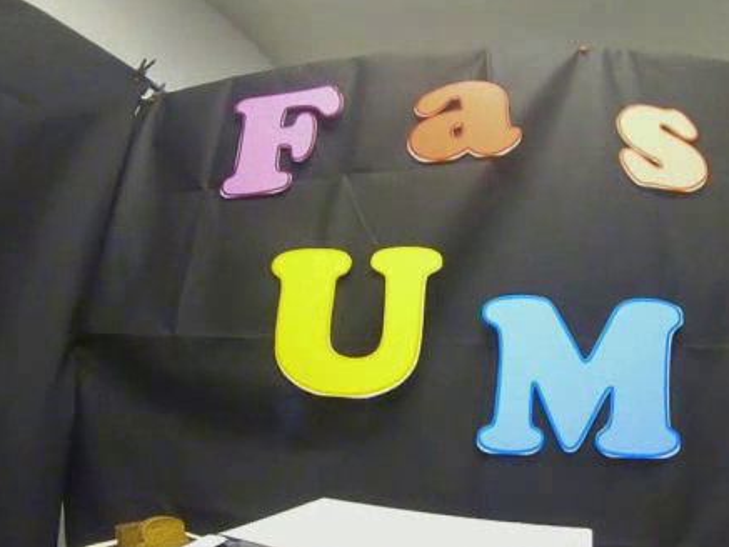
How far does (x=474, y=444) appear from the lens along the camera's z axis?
0.84 m

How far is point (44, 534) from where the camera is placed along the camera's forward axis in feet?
3.19

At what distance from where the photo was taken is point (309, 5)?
2.39m

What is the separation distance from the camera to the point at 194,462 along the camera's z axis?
98.8 cm

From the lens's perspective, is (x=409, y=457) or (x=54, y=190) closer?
(x=409, y=457)

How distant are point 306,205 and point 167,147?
1.637 feet

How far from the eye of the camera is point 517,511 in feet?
2.57

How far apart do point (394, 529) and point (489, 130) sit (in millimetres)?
843

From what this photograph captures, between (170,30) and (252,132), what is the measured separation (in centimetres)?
157.7

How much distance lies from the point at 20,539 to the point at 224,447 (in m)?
0.64

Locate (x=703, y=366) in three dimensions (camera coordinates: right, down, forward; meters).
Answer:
(0.561, 0.144, 0.753)

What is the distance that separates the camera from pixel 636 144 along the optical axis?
92.6 cm

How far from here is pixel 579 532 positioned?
57.2 cm

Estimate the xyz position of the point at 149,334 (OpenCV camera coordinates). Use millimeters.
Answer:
(-480, 138, 1126)

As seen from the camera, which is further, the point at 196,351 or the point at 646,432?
the point at 196,351

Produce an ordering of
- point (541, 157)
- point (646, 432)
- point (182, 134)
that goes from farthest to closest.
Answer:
point (182, 134)
point (541, 157)
point (646, 432)

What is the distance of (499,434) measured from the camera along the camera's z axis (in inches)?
32.93

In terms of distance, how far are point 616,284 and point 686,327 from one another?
0.15 meters

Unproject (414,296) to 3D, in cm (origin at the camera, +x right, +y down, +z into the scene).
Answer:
(9.0, 4.5, 96.0)

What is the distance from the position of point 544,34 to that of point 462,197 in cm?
184.0

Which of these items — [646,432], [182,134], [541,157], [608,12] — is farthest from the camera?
[608,12]

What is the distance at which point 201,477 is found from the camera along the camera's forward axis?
3.193ft
